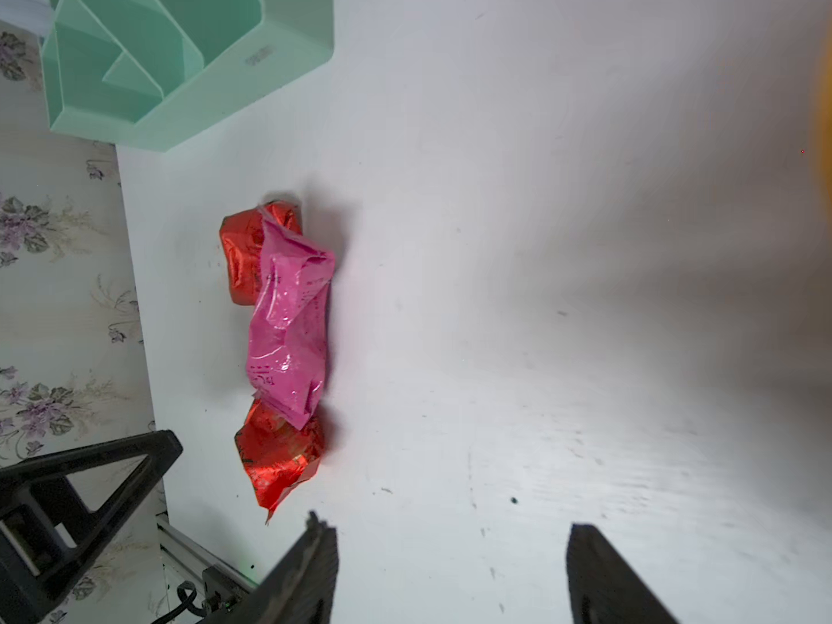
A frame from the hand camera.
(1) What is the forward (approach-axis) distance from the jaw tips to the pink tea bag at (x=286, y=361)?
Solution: 0.131 m
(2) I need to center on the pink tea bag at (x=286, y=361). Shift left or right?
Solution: left
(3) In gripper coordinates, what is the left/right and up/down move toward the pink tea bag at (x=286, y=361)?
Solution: left by 0.093 m and down by 0.031 m
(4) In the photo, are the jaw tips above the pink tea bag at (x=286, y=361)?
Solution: no
